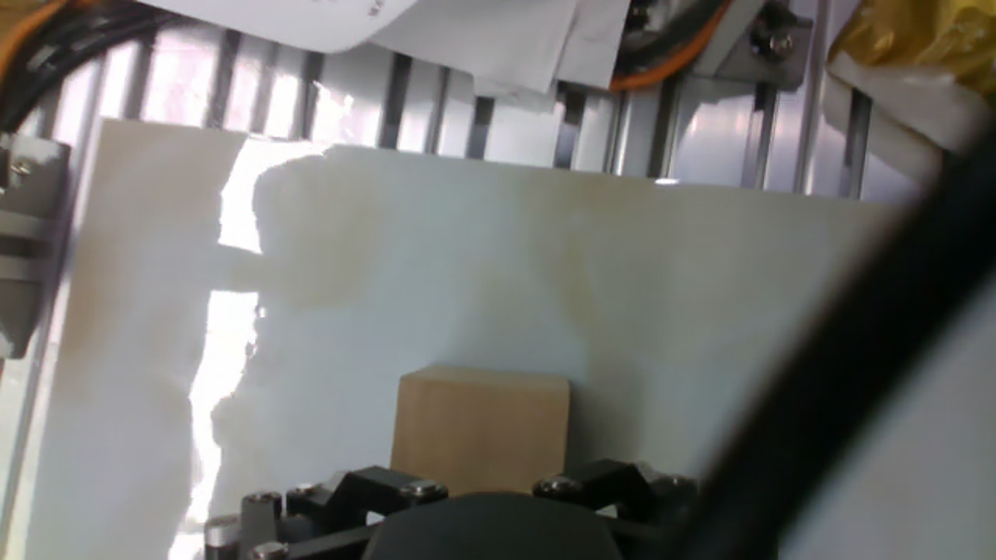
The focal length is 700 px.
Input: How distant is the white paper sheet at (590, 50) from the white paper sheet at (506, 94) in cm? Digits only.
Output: 4.2
